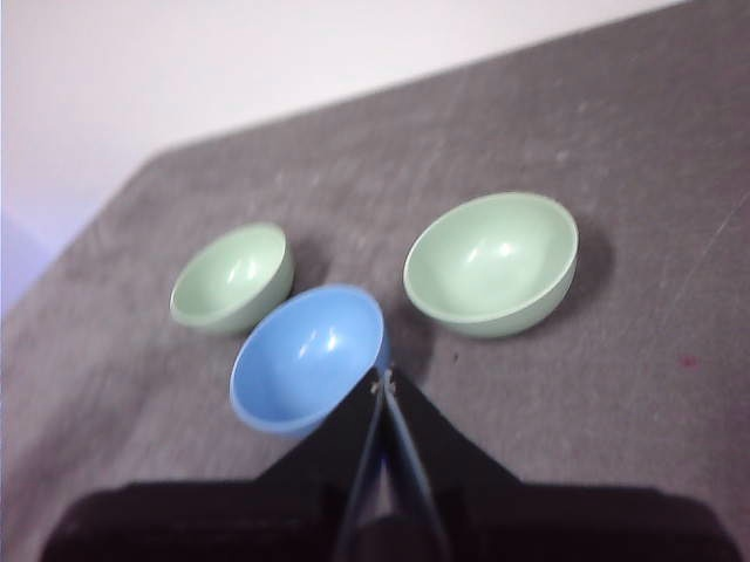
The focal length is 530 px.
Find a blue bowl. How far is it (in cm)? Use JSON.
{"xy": [311, 350], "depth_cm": 48.1}
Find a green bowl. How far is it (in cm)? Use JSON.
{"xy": [488, 269], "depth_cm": 46.5}
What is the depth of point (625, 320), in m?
0.381
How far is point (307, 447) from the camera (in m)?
0.090
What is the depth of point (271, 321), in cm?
47.4
